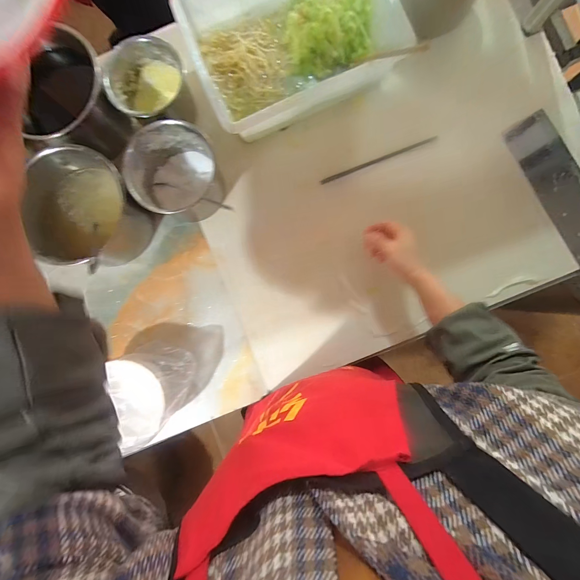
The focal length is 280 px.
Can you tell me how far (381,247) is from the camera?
501mm

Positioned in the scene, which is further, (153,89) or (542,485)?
(153,89)

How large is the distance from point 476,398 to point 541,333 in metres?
1.623

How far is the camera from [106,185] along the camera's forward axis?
0.564 meters

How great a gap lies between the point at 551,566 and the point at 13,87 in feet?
1.359

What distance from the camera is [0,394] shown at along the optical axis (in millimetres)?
213

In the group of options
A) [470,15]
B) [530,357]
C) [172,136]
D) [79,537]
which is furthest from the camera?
[470,15]

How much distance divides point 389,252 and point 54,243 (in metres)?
0.644

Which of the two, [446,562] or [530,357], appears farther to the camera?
[530,357]

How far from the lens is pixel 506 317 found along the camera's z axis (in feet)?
4.926

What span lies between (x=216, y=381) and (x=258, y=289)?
208 mm

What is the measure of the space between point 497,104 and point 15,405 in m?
0.867

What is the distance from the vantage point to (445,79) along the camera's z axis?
1.936ft

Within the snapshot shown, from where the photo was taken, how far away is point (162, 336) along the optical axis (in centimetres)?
59.6

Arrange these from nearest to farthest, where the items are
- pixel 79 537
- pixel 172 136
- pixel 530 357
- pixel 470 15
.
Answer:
pixel 79 537 < pixel 530 357 < pixel 172 136 < pixel 470 15

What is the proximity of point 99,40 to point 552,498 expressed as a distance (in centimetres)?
204.0

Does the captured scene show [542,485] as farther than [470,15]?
No

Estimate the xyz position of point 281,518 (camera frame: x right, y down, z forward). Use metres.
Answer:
(-0.006, 0.156, 0.194)

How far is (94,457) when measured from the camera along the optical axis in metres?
0.243

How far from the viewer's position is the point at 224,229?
580 mm

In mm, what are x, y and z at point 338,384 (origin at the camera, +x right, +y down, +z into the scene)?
(59, 115, 345)

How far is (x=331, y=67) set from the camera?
0.559m

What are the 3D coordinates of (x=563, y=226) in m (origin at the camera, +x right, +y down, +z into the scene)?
(0.552, -0.128, 0.572)
